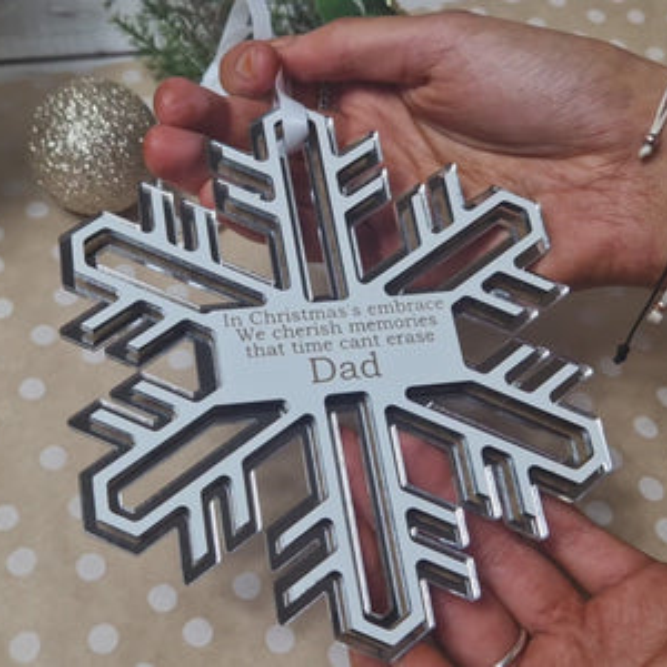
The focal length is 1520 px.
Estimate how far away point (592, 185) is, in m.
0.491
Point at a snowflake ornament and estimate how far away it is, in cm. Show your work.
Position in the image: (327, 376)
Edge pixels: (61, 243), (576, 496)
Apparent span = sqrt((576 - 61)^2 + (496 - 243)^2) = 574 px
True span ≈ 15.6 cm
Depth = focal length * true span / apparent span = 1520 * 15.6 / 574 = 41.3 cm
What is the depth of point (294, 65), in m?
0.474
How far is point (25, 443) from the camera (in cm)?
46.2
